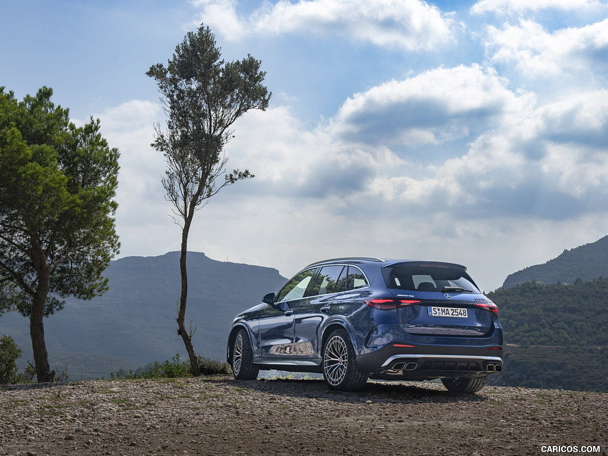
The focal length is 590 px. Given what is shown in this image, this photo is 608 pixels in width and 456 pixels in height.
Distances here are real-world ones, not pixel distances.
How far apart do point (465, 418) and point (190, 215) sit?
9597 mm

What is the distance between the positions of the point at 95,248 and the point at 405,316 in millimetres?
15815

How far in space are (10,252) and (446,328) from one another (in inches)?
646

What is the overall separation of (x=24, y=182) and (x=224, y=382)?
386 inches

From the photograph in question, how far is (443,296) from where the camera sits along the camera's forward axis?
298 inches

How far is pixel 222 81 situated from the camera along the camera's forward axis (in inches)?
581

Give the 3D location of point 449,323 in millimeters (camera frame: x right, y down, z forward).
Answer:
(1853, 1224, 7480)

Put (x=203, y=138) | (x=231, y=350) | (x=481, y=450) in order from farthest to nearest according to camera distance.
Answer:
1. (x=203, y=138)
2. (x=231, y=350)
3. (x=481, y=450)

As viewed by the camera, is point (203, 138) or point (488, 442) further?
point (203, 138)

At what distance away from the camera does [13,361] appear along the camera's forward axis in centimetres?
3375

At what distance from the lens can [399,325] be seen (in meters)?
7.31

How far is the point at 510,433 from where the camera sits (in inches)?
202

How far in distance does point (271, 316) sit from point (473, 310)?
329 cm

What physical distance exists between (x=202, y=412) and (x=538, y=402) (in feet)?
13.8

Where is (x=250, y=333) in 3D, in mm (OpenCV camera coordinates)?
(-898, 1790, 9898)

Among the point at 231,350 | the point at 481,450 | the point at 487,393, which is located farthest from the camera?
the point at 231,350

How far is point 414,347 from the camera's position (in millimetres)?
7266

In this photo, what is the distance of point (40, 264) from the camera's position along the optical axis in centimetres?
1864

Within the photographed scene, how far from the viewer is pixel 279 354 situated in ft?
29.7

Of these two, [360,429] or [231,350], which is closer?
[360,429]

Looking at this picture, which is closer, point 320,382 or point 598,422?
point 598,422

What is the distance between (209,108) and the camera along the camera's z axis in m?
14.8

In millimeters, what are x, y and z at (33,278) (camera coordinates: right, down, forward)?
(-9280, 1742, 20109)
